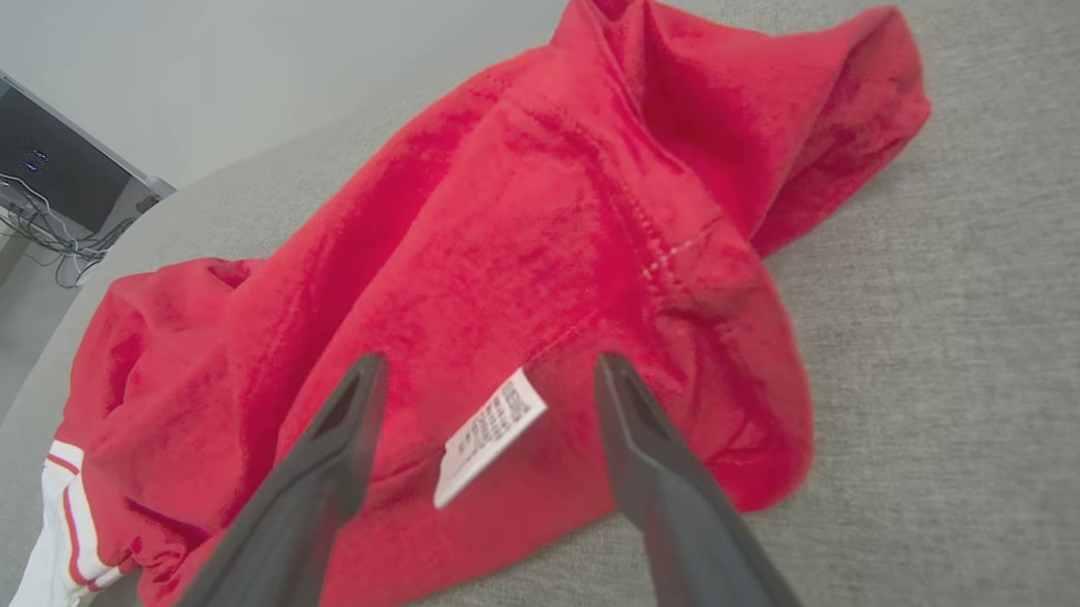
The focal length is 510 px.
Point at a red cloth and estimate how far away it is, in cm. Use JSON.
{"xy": [552, 230], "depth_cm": 10.8}
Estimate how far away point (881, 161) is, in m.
0.13
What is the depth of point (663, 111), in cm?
11.5
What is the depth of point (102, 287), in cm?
46.0
